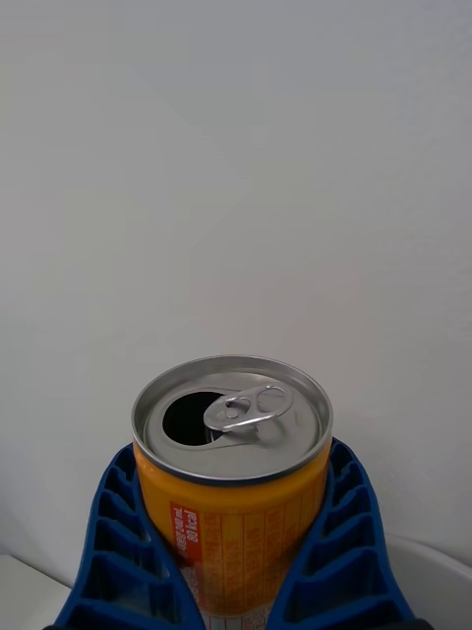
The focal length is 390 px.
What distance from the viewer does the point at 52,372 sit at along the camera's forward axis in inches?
12.98

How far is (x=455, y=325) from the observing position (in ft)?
0.52

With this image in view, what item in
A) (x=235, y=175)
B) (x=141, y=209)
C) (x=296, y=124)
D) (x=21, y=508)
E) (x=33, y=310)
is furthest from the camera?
(x=21, y=508)

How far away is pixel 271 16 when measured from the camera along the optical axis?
0.15 metres

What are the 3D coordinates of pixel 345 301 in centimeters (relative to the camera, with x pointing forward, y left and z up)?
(17.7, -5.1, 0.7)

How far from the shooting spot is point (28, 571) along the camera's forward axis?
1.915ft

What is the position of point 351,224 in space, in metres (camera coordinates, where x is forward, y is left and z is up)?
(0.164, -0.050, 0.039)

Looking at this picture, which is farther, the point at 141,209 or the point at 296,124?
the point at 141,209

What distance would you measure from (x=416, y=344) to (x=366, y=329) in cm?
2.2

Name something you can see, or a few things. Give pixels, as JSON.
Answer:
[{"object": "orange can", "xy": [233, 472]}]

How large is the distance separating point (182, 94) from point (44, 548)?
58.9 cm

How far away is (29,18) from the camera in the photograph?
0.669 ft

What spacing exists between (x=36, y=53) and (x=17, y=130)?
0.05 meters

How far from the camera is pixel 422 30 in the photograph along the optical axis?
13.1 centimetres

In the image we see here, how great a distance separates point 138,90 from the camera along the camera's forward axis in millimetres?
190

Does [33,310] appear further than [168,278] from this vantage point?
Yes

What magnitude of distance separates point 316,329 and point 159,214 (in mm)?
105

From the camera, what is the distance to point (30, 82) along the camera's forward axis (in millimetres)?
220
